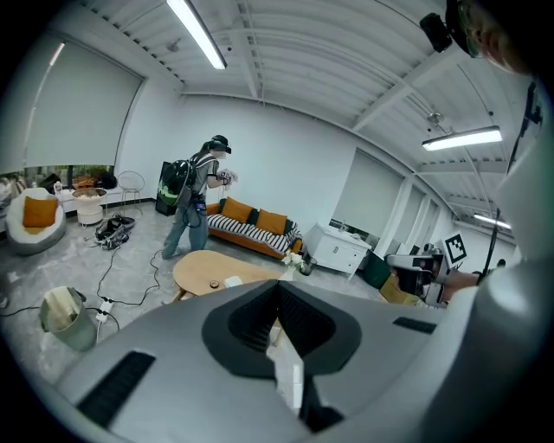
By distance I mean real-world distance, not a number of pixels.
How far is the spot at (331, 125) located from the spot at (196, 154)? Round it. 240 centimeters.
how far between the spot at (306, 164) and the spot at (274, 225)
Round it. 127 centimeters.
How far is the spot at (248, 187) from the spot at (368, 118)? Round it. 236 centimeters.
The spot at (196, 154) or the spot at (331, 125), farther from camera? The spot at (331, 125).
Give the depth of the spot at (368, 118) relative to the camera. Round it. 147 centimeters.
